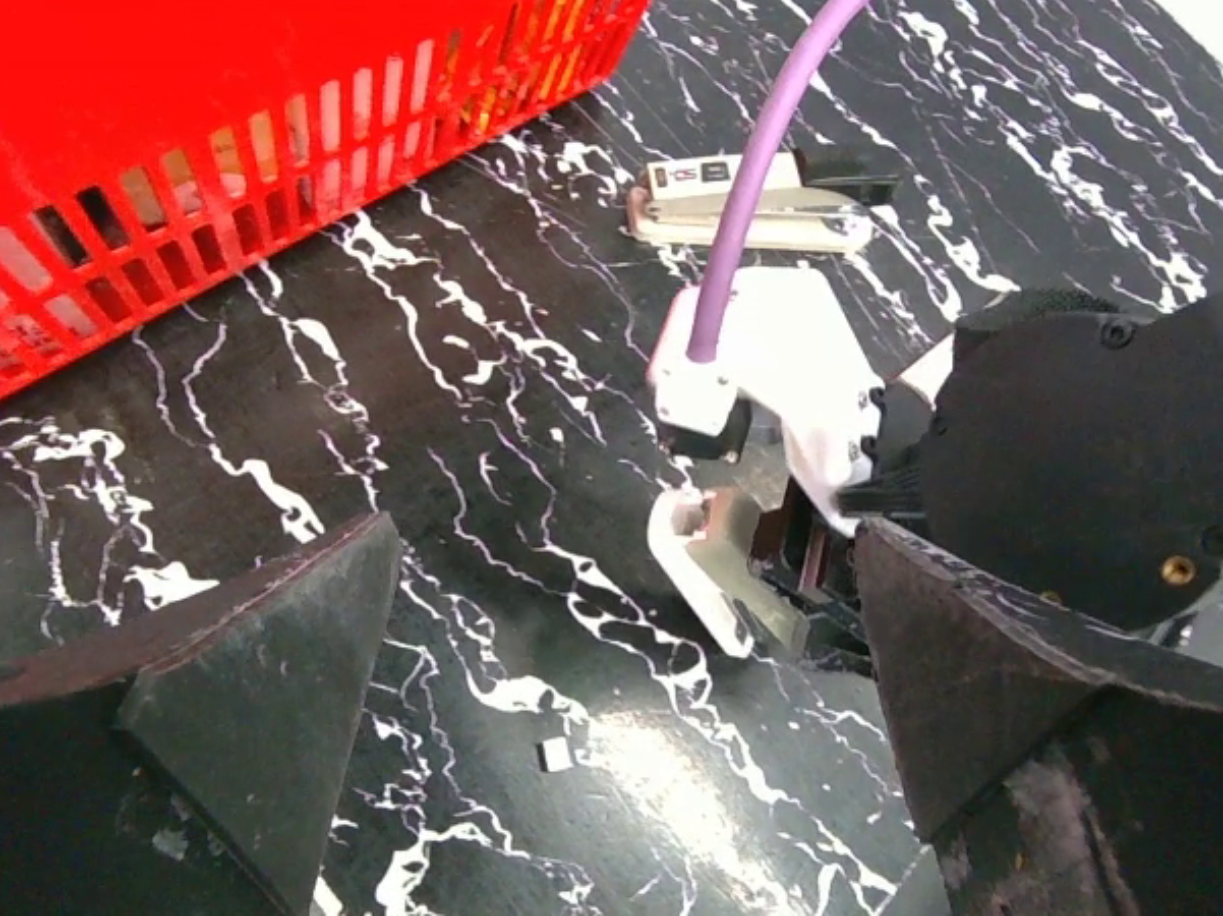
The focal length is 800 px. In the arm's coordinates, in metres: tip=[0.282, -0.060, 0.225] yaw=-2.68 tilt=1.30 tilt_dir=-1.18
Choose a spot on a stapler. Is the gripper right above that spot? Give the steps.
Stapler: at (814, 202)
Going straight down, the gripper lands at: (499, 679)
Offset right in the picture ≈ 0.149 m
Offset up in the picture ≈ 0.257 m
Picture right, in the arm's axes = (cos(yaw), sin(yaw)) = (cos(-2.68), sin(-2.68)) = (-0.895, -0.445)
Picture up, in the arm's axes = (-sin(yaw), cos(yaw)) = (0.445, -0.895)
Move = offset right · picture right + offset up · picture up = 0.149 · (-0.895, -0.445) + 0.257 · (0.445, -0.895) = (-0.019, -0.296) m
New position = tip + move = (0.282, -0.060) + (-0.019, -0.296) = (0.263, -0.356) m
Length of the move = √((-0.019)² + (-0.296)²) = 0.297 m
Lined up (within 0.02 m)? 0.297 ≥ 0.02, so no
